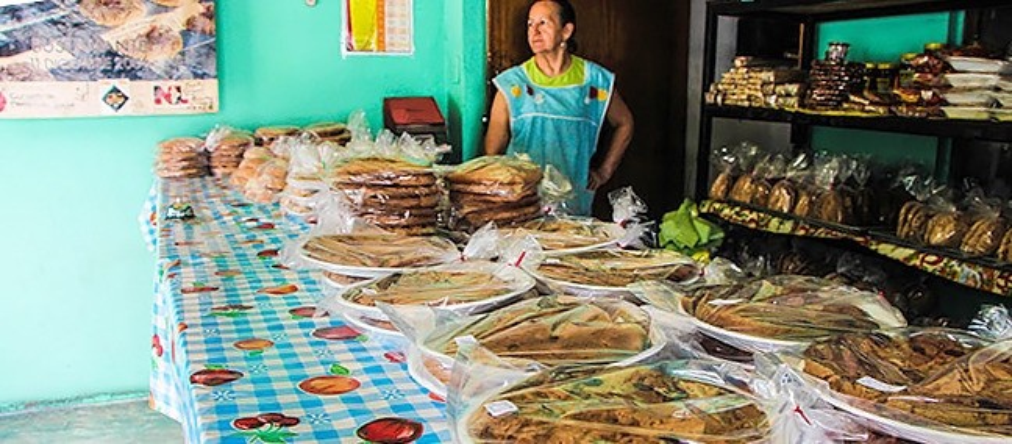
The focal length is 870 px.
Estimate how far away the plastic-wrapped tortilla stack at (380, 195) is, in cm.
202.1
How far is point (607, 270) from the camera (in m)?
1.544
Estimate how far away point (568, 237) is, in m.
1.870
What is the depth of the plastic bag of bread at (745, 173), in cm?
289.5
